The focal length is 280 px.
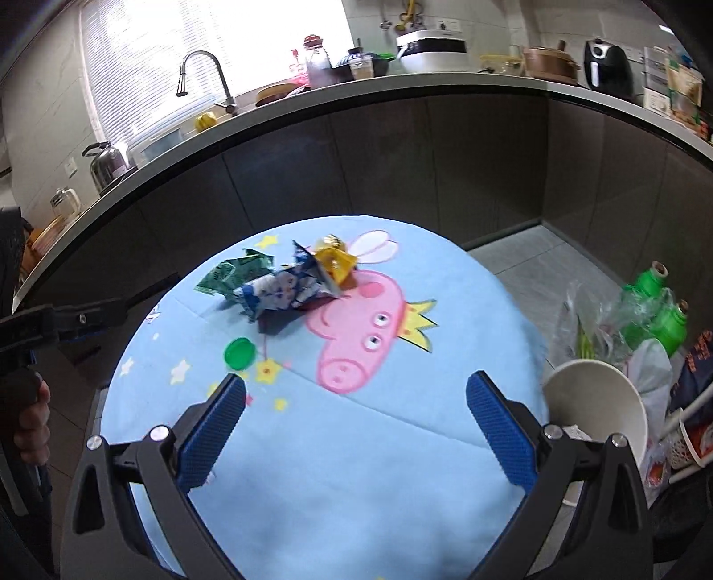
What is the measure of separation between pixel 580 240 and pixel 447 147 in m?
0.82

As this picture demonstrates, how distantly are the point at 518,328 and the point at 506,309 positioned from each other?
25 millimetres

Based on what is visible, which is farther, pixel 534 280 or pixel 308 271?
pixel 534 280

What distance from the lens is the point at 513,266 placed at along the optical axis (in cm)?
106.4

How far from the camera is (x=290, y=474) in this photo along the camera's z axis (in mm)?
177

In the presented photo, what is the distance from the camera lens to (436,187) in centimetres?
94.2

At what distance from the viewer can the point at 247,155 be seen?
68.8 cm

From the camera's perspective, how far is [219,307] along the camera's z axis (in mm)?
352

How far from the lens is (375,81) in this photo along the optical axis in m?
0.64

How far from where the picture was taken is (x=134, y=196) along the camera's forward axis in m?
0.62

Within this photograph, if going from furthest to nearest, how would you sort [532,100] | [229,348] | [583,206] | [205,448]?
[583,206] > [532,100] > [229,348] > [205,448]

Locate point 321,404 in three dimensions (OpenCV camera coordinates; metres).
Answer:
(-0.031, 0.091, 0.220)

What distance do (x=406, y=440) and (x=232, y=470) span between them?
0.491 feet

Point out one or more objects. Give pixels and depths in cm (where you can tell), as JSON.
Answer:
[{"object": "green bottle cap", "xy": [239, 354], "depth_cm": 27.6}, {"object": "light blue cartoon cloth", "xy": [357, 469], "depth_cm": 17.3}, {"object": "white bin", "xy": [597, 402]}, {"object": "cluttered counter", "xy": [401, 89], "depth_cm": 67.9}]

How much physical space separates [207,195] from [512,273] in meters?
1.19

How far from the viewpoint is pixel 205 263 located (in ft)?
1.50

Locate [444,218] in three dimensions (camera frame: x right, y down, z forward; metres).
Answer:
(0.354, -0.316, 1.044)

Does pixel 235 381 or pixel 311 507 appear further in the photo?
pixel 311 507
